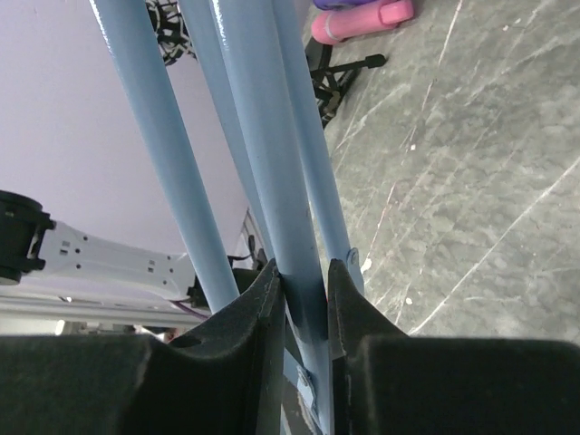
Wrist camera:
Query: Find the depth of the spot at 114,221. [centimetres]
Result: Maybe 85.8 cm.
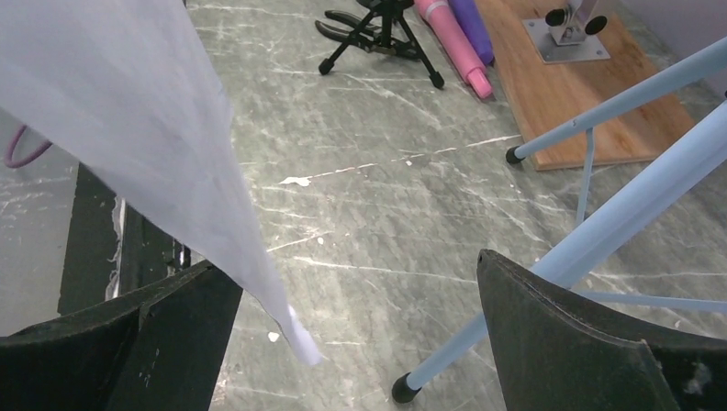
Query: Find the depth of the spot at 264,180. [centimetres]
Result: Maybe 46.5 cm.
